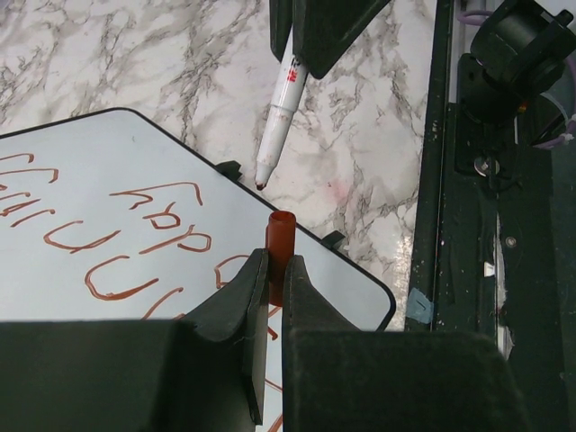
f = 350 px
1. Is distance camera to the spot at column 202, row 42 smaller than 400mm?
No
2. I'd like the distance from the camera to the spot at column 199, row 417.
~51mm
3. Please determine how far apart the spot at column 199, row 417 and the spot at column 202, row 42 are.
~588mm
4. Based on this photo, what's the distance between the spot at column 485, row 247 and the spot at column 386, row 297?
~150mm
